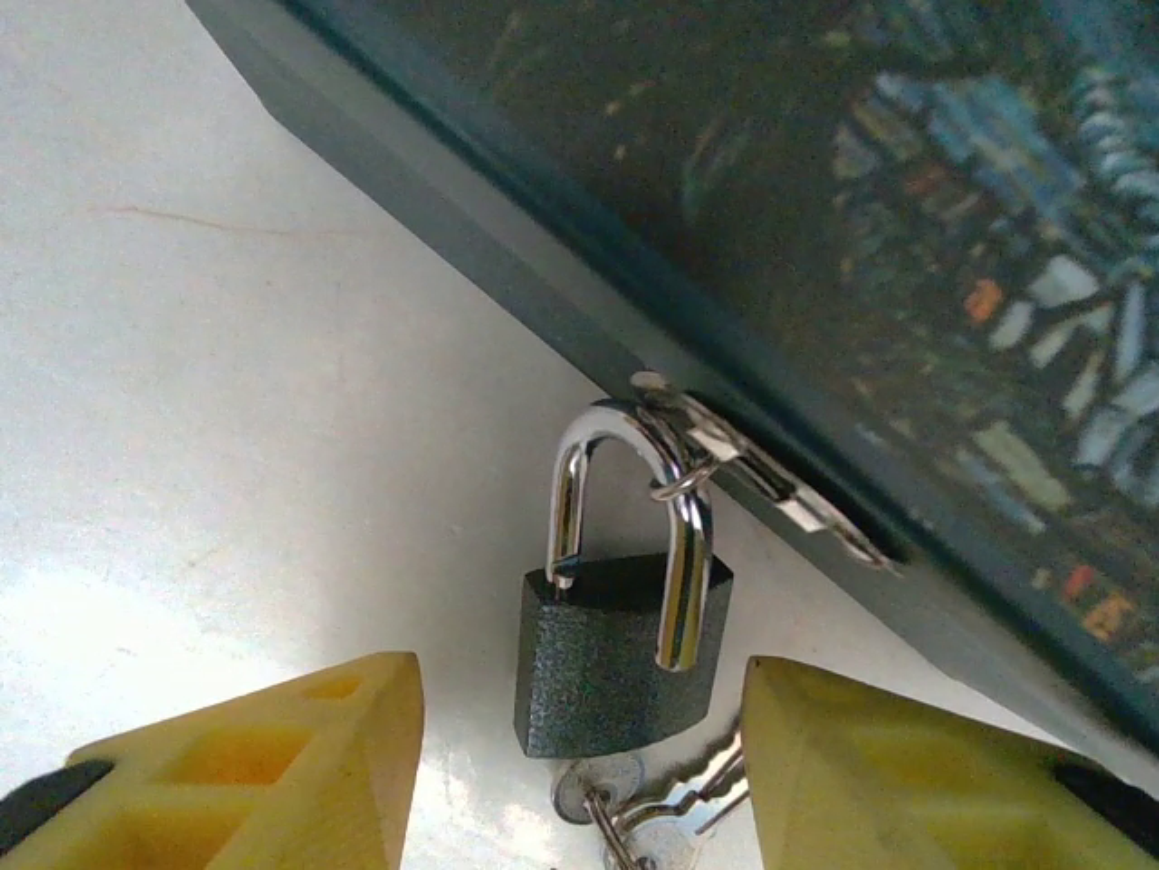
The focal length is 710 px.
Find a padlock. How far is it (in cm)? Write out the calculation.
Pixel: (622, 635)
Edge pixels: (527, 575), (729, 590)
Apparent size = sqrt((729 - 527)**2 + (590 - 575)**2) = 203 px
True size ~ 3.1 cm
Depth = focal length * true size / apparent size = 710 * 3.1 / 203 = 10.8 cm
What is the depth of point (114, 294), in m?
0.109
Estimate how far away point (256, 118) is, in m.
0.110
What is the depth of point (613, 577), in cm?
10.8
